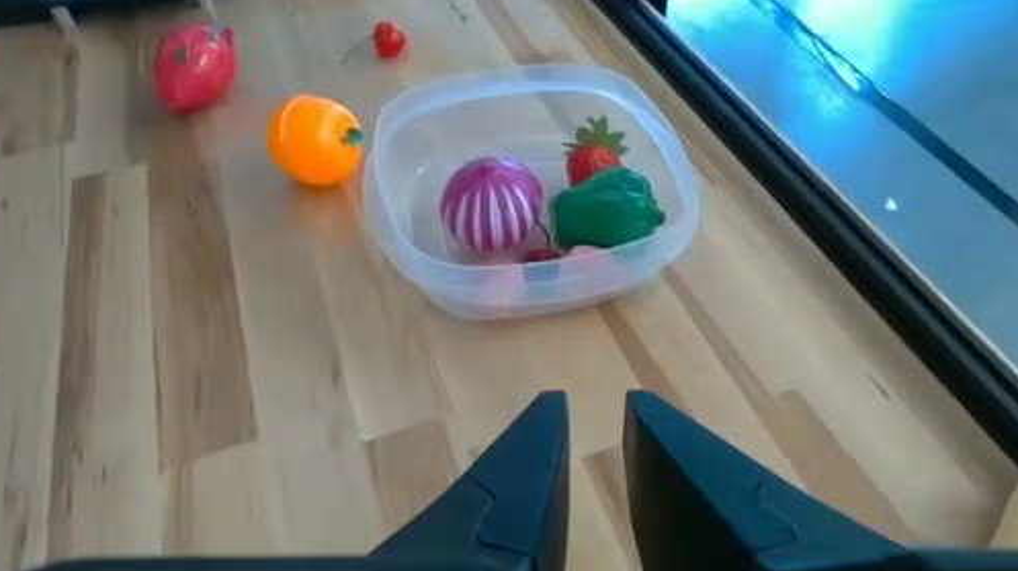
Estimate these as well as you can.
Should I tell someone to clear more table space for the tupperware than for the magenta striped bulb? Yes.
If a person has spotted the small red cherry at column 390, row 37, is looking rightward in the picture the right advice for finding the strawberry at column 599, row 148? Yes.
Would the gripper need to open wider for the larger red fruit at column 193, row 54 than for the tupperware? No.
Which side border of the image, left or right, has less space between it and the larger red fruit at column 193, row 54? Left.
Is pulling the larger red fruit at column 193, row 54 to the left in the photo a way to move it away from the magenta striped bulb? Yes.
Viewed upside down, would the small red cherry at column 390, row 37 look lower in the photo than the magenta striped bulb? Yes.
